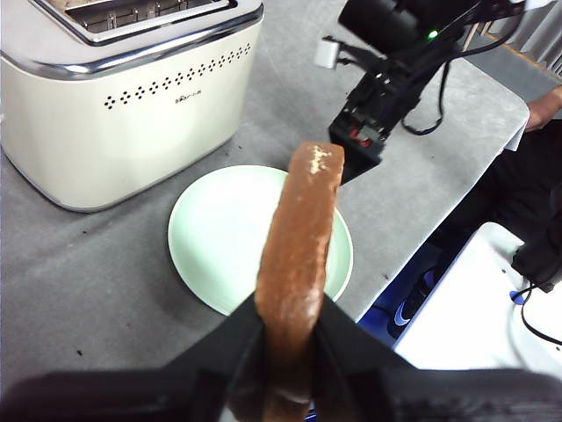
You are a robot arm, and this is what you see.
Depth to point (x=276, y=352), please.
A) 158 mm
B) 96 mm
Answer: B
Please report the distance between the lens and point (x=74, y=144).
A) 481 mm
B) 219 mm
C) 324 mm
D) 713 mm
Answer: C
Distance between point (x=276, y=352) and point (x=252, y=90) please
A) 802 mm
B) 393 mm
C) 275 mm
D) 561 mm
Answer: D
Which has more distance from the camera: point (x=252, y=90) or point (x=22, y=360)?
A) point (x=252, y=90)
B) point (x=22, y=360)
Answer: A
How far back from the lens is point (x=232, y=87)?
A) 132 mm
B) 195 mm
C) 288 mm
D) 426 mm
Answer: D
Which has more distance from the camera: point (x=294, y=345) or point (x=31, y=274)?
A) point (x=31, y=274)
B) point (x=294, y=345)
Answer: A
